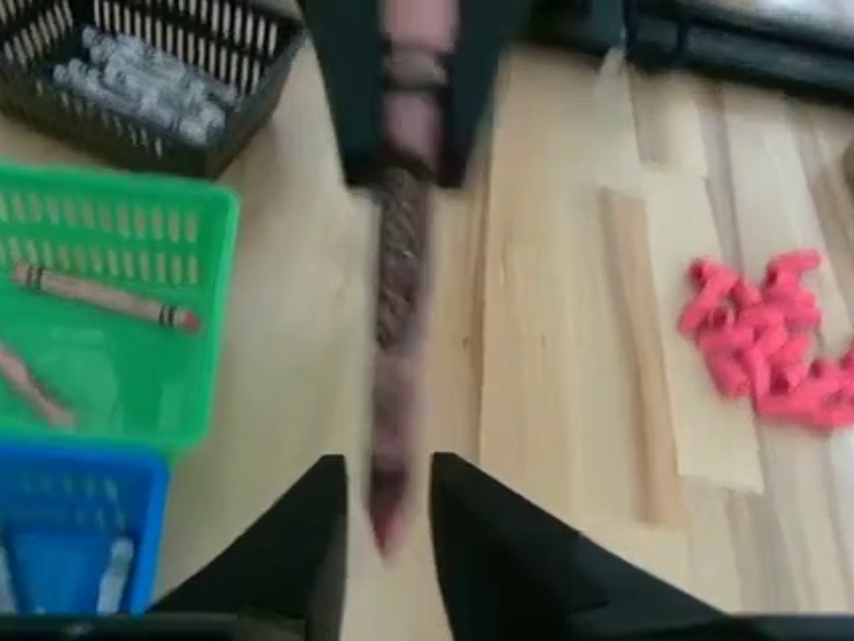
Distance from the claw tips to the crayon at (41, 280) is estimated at 23.3 centimeters.
